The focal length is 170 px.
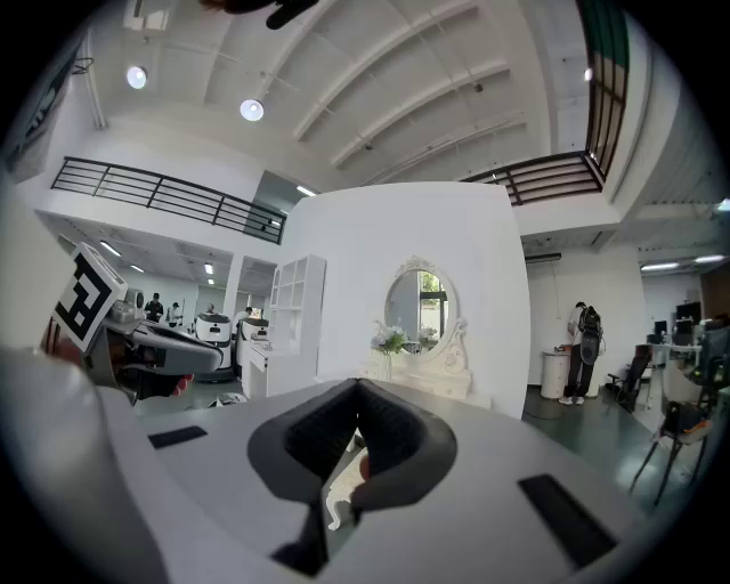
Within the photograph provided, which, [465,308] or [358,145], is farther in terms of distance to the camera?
[358,145]

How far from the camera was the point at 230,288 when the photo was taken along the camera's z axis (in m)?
2.922

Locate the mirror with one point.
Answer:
[418,307]

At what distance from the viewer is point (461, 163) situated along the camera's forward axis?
4004 millimetres

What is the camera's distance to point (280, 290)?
2295 millimetres

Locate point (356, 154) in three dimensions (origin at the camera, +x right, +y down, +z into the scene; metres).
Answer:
(-0.122, -4.205, 4.375)

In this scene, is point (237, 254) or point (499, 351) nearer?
point (499, 351)

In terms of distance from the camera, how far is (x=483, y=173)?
7.903ft

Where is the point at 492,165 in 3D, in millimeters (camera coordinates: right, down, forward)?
(3988, -3876, 3746)

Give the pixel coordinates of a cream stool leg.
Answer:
[338, 493]

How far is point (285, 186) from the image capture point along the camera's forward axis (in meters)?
4.304

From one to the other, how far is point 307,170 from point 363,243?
4.292 metres

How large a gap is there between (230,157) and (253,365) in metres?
4.798

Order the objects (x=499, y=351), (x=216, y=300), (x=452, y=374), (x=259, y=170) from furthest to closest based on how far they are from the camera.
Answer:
(x=216, y=300) → (x=259, y=170) → (x=452, y=374) → (x=499, y=351)

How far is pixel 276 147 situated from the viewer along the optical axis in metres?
3.534

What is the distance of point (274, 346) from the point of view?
200.3 centimetres

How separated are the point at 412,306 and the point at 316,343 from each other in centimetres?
123.7

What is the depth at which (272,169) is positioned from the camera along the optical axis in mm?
3590

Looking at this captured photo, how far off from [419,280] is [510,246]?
0.617m
